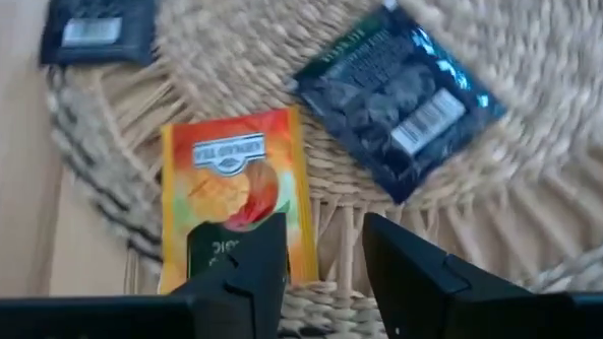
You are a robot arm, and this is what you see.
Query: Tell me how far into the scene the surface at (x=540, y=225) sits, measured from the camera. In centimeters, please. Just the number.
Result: 12.8
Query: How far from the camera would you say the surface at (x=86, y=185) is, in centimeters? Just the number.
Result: 15.9
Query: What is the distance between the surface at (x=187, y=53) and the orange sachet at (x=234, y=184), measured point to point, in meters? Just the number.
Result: 0.080
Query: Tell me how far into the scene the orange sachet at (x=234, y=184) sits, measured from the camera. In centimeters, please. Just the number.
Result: 13.7
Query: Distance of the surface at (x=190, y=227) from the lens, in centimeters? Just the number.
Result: 13.5
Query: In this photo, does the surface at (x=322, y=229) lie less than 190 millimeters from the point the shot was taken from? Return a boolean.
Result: true
